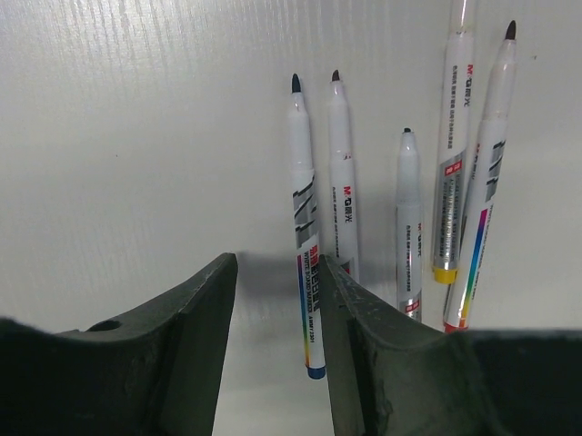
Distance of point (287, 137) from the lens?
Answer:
14.2 cm
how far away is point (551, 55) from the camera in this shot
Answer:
13.8 cm
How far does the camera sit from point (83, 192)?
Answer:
14.4 cm
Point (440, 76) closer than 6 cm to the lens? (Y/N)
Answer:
N
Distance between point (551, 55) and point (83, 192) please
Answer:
19.4 cm
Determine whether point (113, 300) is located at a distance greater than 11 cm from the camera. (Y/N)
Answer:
Y
